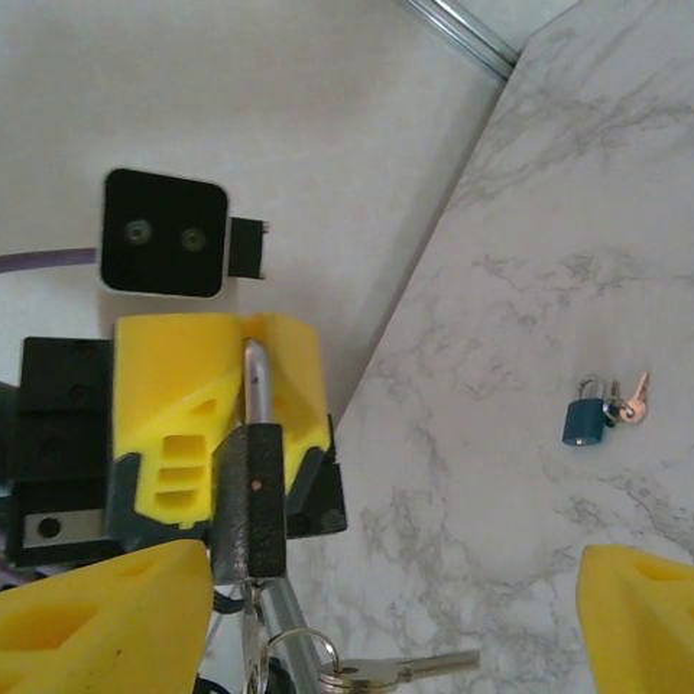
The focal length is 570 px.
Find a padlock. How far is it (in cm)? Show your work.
Pixel: (584, 422)
Endpoints: (566, 408), (605, 414)
Apparent size = sqrt((605 - 566)^2 + (414 - 408)^2) = 39 px
Physical size: about 2.2 cm
Depth = focal length * physical size / apparent size = 570 * 2.2 / 39 = 32.2 cm
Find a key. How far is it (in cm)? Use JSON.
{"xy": [632, 412], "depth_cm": 30.3}
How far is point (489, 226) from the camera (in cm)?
56.8
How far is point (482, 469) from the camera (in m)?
0.398
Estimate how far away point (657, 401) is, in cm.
29.5
